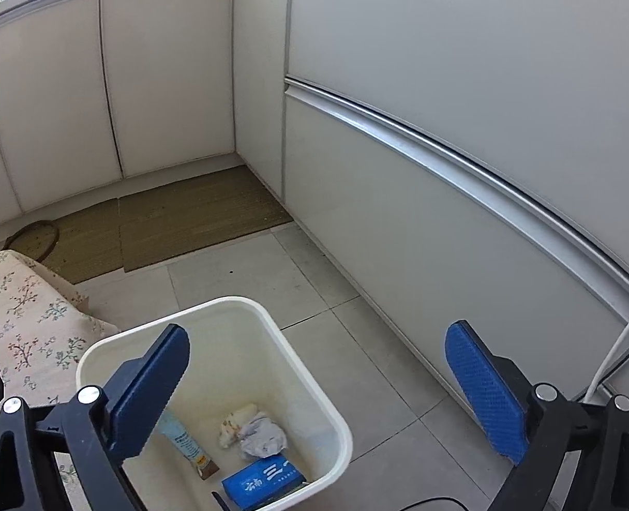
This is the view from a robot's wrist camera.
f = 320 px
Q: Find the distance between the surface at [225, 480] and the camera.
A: 14.3in
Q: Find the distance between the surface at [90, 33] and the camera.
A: 21.5in
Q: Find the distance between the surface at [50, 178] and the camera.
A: 28.7in
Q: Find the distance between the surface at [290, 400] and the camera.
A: 13.3in
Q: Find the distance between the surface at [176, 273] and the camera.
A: 28.5in
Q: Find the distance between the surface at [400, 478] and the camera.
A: 16.2in
